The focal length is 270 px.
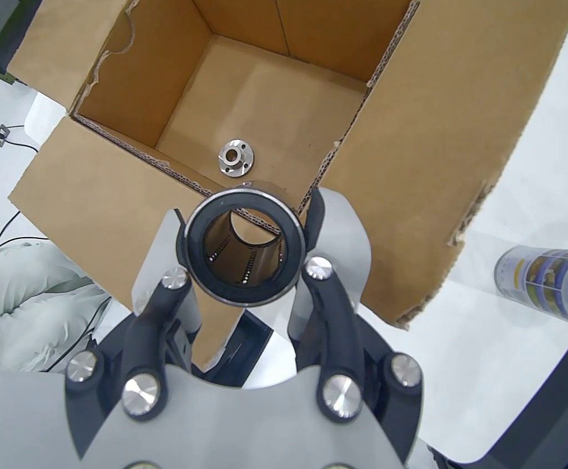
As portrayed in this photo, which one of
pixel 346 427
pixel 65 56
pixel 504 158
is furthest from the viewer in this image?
pixel 65 56

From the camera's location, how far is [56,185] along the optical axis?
25.3 centimetres

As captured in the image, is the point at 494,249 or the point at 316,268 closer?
the point at 316,268

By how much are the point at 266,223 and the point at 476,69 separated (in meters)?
0.171

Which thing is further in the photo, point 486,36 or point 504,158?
point 486,36

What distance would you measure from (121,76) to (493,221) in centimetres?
49.9

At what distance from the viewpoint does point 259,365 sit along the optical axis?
0.648 meters

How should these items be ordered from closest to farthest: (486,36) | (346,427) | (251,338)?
(346,427)
(486,36)
(251,338)

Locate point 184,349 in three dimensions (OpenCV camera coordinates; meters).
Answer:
(-0.033, 0.037, 0.085)

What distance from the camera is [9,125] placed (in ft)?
4.263

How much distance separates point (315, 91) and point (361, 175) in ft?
0.818

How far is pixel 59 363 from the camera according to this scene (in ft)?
2.158

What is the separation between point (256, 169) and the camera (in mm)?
385

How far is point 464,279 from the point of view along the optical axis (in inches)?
13.47

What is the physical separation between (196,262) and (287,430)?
6.5cm

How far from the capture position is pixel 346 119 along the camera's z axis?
36.1 cm

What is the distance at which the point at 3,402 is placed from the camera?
23.6 centimetres

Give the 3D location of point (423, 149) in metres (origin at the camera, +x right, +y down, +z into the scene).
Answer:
(0.074, -0.045, 0.144)

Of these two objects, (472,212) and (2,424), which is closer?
(472,212)

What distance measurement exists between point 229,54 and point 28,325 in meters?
0.781

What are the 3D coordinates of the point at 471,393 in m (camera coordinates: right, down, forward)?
(0.225, 0.192, 0.339)

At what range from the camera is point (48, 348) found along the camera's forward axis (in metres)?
0.610

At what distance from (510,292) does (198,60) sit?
0.534m
